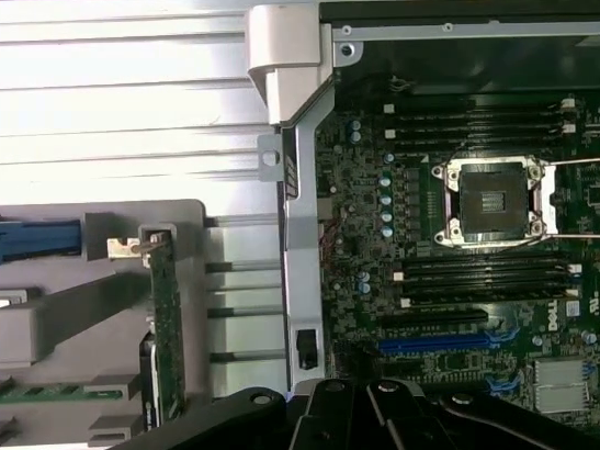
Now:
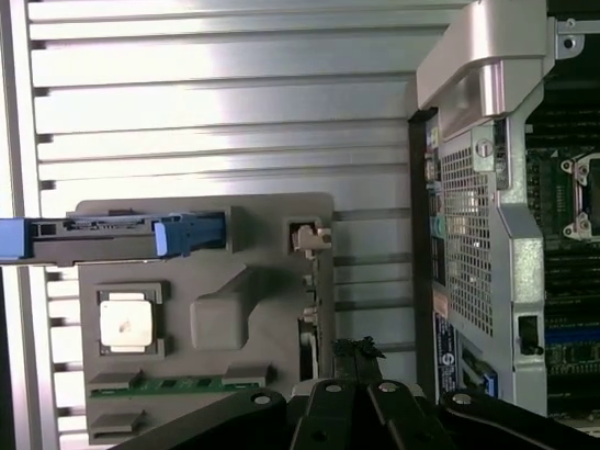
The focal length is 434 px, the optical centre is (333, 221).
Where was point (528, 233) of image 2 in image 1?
[306, 244]
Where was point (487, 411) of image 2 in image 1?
on the gripper
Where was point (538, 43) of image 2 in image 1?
[311, 51]
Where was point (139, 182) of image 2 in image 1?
[11, 189]
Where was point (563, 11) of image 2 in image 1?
[339, 18]
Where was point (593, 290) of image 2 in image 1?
[466, 297]
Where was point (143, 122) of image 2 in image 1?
[13, 128]
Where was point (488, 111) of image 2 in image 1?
[271, 120]
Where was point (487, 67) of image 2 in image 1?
[268, 75]
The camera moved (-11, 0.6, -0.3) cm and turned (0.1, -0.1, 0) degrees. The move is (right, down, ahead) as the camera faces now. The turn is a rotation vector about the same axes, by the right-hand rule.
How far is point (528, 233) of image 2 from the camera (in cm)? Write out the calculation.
Match in image 1: (306, 244)
Lens distortion: small
Without the rotation = (306, 244) rotated by (-0.1, 0.1, 0) degrees = (307, 245)
Parallax in x = 307 - 528 = -221 px
Pixels from centre = 307 - 333 = -26 px
Depth = (focal length × move right - pixels from centre × move ahead) / parallax = (434 × (-11) - (-26) × (-0.3)) / (-221) = (-4774 - 7.8) / (-221) = -4781.8 / (-221) = 21.6 cm
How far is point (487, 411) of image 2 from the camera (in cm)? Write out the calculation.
Match in image 1: it moves with the camera, so can't triangulate
Depth ≈ 9.6 cm
